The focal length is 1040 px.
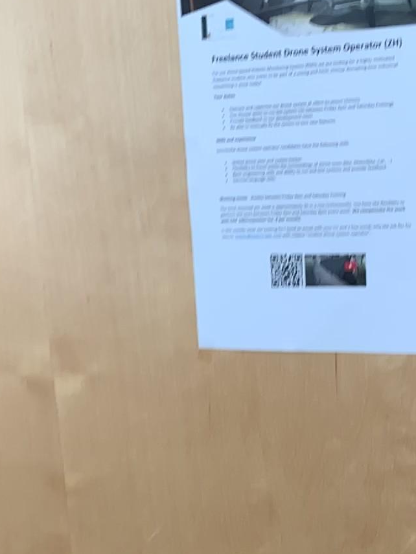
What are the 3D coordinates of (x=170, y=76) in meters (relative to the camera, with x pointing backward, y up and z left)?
(-0.84, 0.16, 0.03)

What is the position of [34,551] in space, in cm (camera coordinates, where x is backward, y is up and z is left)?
(-96, -26, 16)

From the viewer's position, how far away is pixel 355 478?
2.73 ft

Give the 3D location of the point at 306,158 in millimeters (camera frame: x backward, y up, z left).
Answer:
(-801, 89, -75)

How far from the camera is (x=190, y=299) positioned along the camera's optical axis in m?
0.86

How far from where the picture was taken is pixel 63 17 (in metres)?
0.86

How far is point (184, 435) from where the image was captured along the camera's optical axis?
0.88 meters

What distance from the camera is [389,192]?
2.57ft

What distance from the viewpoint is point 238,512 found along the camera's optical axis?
34.6 inches

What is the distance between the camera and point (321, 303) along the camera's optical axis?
815mm

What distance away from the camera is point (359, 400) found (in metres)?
0.82

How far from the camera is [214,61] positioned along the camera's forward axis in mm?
813
